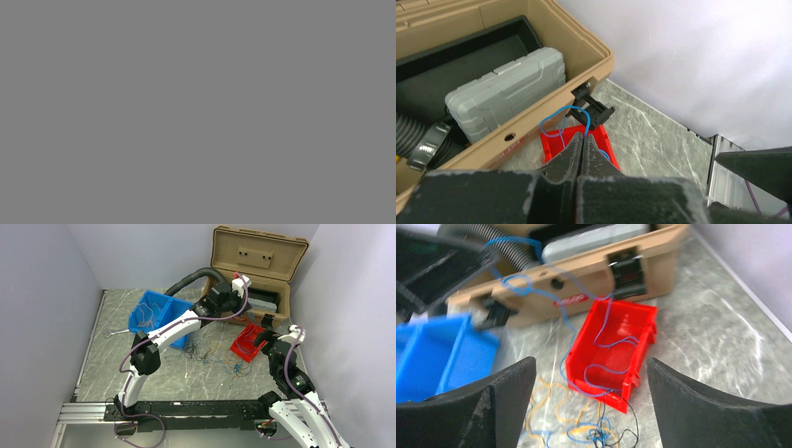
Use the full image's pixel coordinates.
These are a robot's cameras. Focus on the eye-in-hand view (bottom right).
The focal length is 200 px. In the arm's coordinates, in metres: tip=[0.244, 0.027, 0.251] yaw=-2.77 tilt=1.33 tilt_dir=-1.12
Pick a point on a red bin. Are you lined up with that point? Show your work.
Red bin: pixel (629, 317)
Spot straight below the gripper: (640, 402)
Offset right in the image ~ 0.000 m
Offset up in the image ~ 0.151 m
Image right, in the arm's axes = (cos(yaw), sin(yaw)) = (cos(-2.77), sin(-2.77)) = (-0.932, -0.363)
Image up, in the arm's axes = (-sin(yaw), cos(yaw)) = (0.363, -0.932)
Move = offset right * image right + offset up * image up = 0.000 * (-0.932, -0.363) + 0.151 * (0.363, -0.932) = (0.055, -0.141) m
Target = tip + move = (0.244, 0.027) + (0.055, -0.141) = (0.299, -0.114) m
Length of the move = sqrt(0.055**2 + (-0.141)**2) = 0.151 m
Lined up (within 0.02 m)? 0.151 >= 0.02, so no
